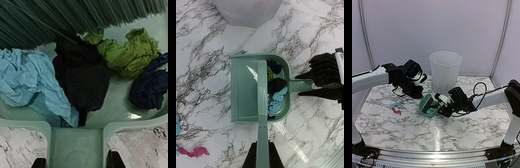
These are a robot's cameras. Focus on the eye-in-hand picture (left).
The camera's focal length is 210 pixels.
How far back from the lens is the light blue scrap at pixel (x=25, y=77)? Give it in mm.
Answer:
Roughly 108mm.
what's the real distance the light blue scrap at pixel (x=25, y=77) to the spot at pixel (x=61, y=59)
Give it in mm.
Answer:
Roughly 22mm.
Estimate how far the spot at pixel (x=165, y=81) lies from the spot at pixel (x=63, y=26) in the physical scene. Give it in mm.
Answer:
Roughly 65mm.
The spot at pixel (x=155, y=121) is how far from the spot at pixel (x=34, y=60)? Give it in mm.
Answer:
Roughly 67mm.
The spot at pixel (x=165, y=81) — depth? Give it in mm.
Answer:
Roughly 116mm.
Can you tell how far the spot at pixel (x=34, y=60) is from the camera? Give it in mm.
Answer:
Roughly 105mm.
